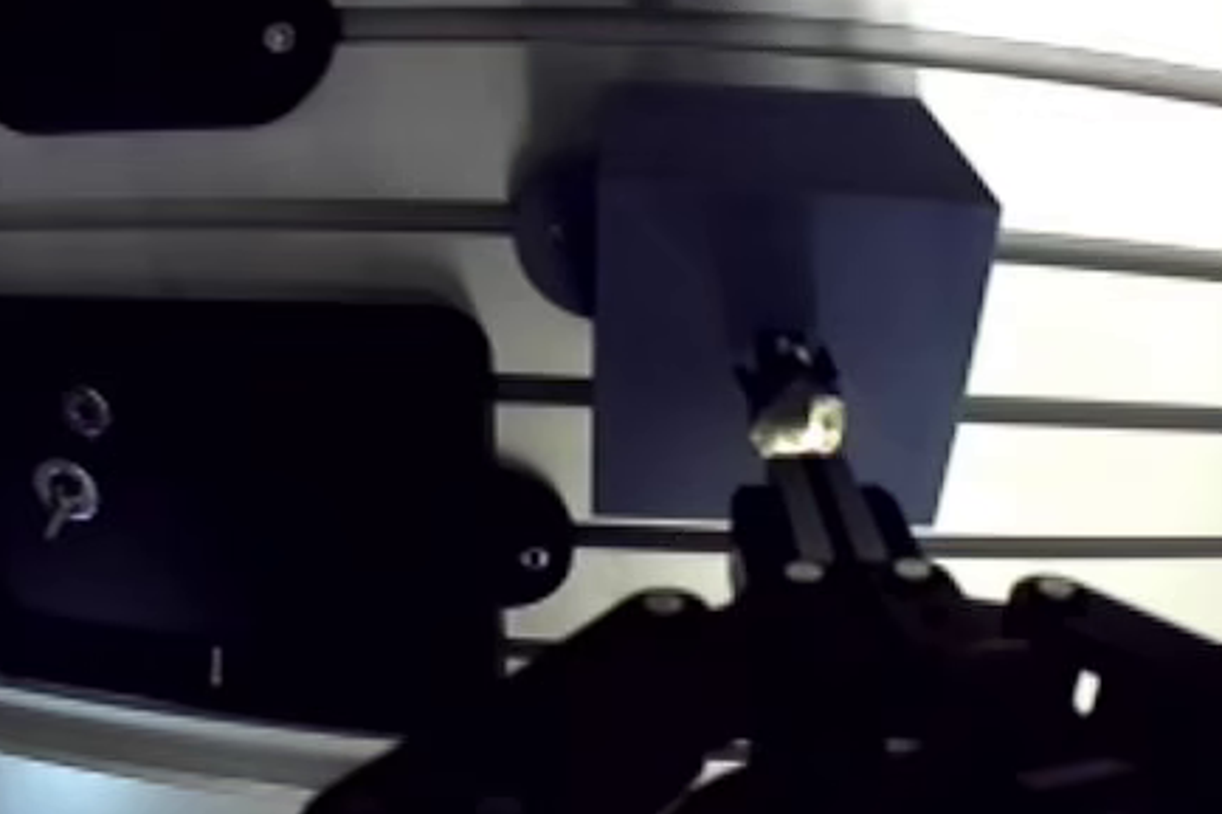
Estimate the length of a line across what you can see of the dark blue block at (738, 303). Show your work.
True size ≈ 7.2 cm
Endpoints: (598, 300), (978, 309)
Size in pixels = sqrt((978 - 598)^2 + (309 - 300)^2) = 380 px
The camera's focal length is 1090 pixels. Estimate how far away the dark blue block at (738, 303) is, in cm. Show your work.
Depth = focal length * true size / size in pixels = 1090 * 7.2 / 380 = 20.7 cm
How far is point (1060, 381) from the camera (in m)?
0.286
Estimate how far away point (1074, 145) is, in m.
0.249
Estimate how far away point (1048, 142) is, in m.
0.250
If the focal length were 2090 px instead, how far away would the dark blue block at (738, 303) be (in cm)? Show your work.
Depth = focal length * true size / size in pixels = 2090 * 7.2 / 380 = 39.6 cm
